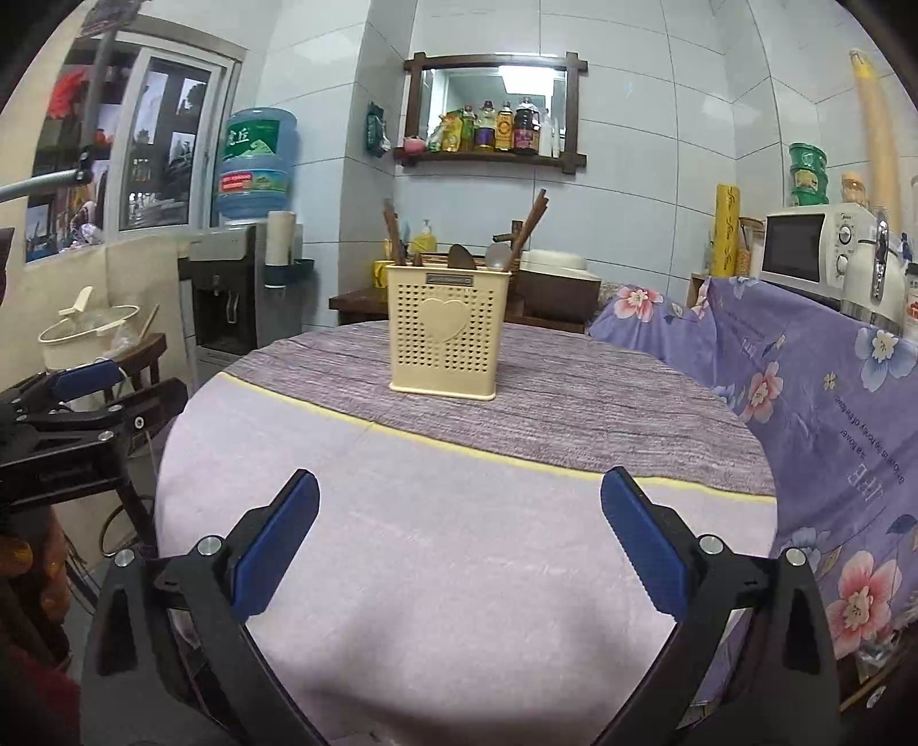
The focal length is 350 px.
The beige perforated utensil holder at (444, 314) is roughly 0.129 m across.
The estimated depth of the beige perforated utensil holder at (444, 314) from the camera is 0.394 m.
